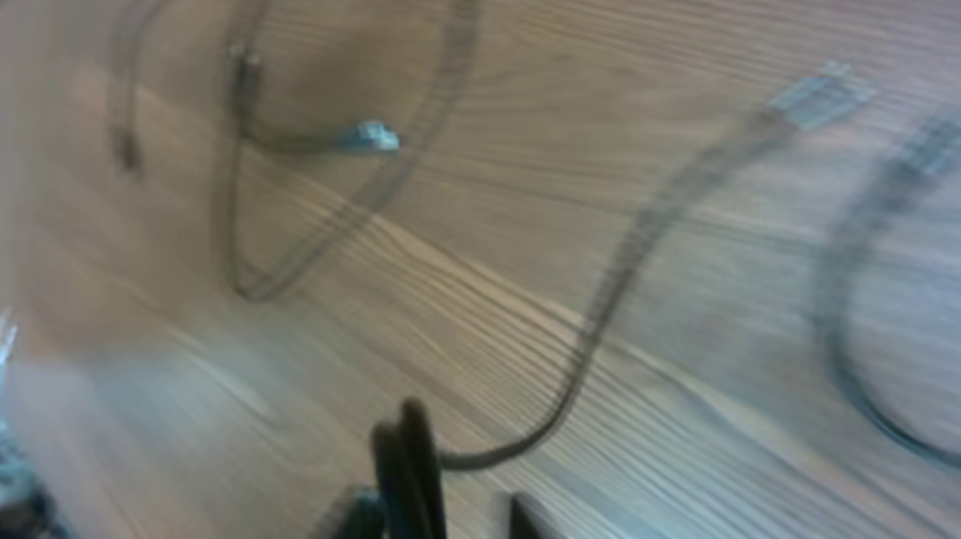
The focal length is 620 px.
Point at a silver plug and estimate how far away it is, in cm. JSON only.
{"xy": [829, 95], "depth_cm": 25.5}
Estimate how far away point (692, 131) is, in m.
0.286
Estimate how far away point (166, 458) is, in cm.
52.4
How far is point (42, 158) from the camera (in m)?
0.680
